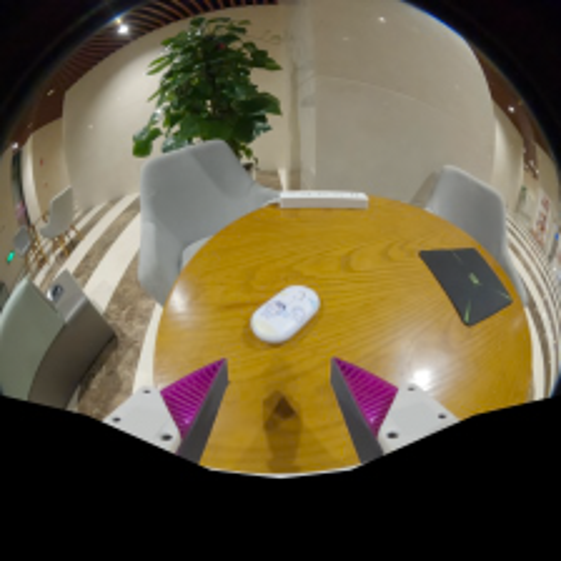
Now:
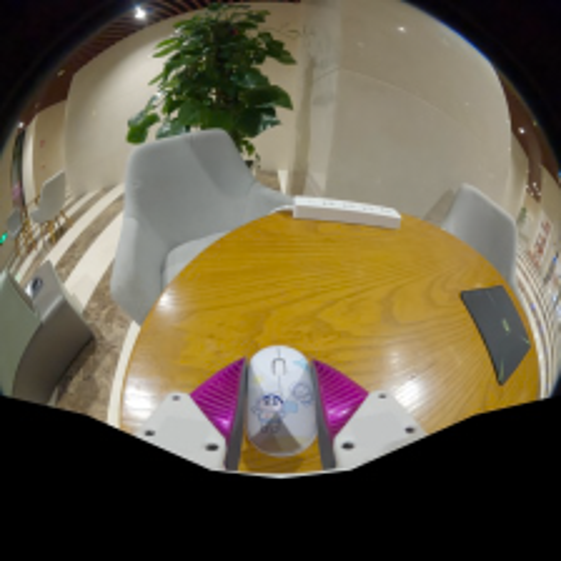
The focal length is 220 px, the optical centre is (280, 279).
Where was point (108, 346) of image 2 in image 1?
[131, 342]
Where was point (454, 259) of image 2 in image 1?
[419, 228]
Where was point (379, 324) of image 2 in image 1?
[337, 271]
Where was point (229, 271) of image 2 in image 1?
[233, 247]
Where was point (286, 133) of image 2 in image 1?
[283, 133]
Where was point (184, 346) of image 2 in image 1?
[204, 291]
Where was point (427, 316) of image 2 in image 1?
[380, 267]
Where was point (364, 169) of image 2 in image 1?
[348, 162]
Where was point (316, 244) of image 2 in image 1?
[296, 224]
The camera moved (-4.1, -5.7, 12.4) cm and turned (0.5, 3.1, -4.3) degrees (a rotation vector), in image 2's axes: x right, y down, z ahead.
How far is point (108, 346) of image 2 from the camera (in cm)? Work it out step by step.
Match in image 1: (131, 342)
Lens distortion: too large to triangulate
Depth ≈ 92.4 cm
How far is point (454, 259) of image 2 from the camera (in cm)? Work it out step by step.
Match in image 1: (419, 228)
Lens distortion: too large to triangulate
Depth ≈ 36.3 cm
